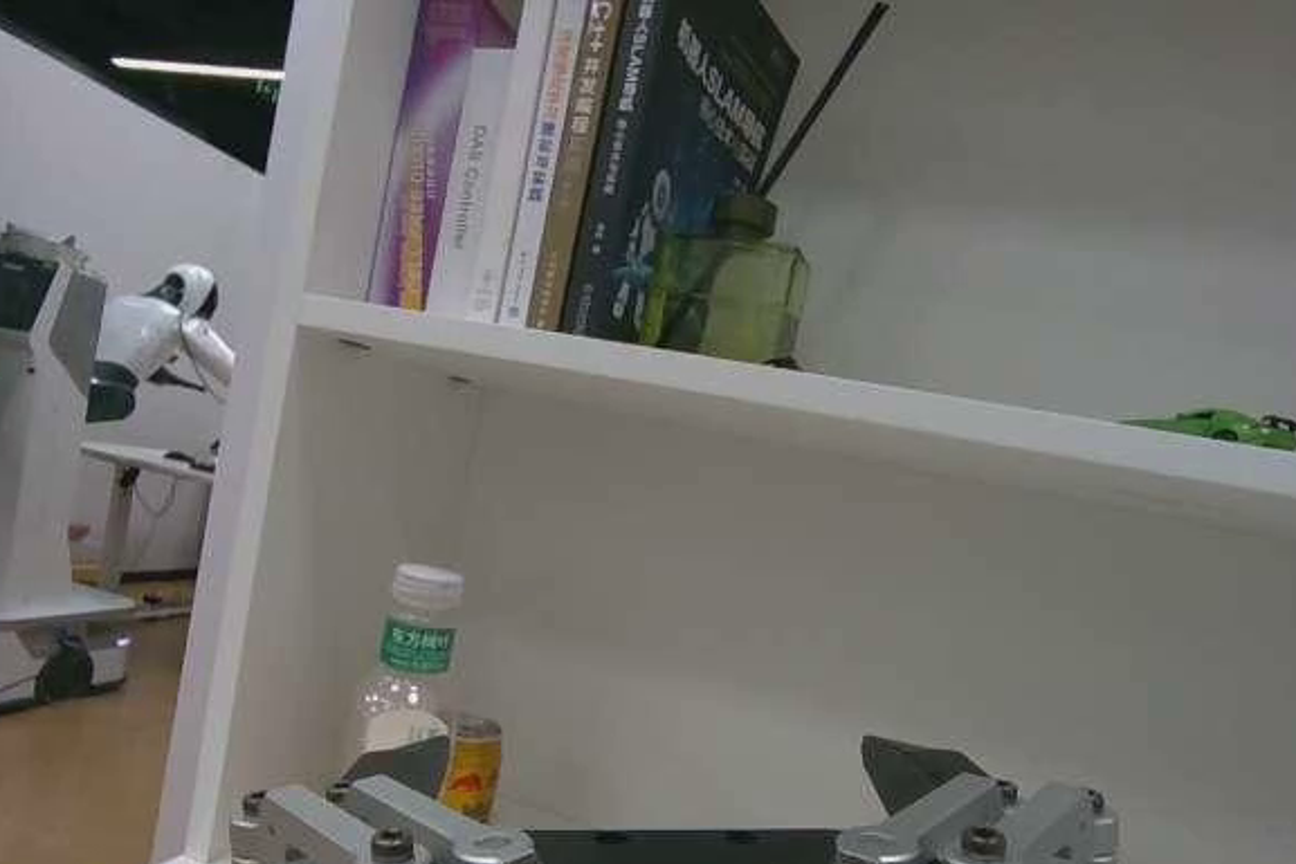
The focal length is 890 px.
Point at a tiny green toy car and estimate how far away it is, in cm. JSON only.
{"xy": [1270, 432], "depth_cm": 39.7}
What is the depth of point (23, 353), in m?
2.347
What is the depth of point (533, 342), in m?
0.454
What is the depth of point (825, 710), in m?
0.644
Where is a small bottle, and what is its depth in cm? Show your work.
Position in the image: (731, 290)
Edge pixels: (656, 261), (804, 287)
Span in pixels = √((804 − 656)² + (287 − 261)²) = 150 px
Real span ≈ 9.3 cm
Depth = focal length × real span / span in pixels = 890 × 9.3 / 150 = 55.2 cm
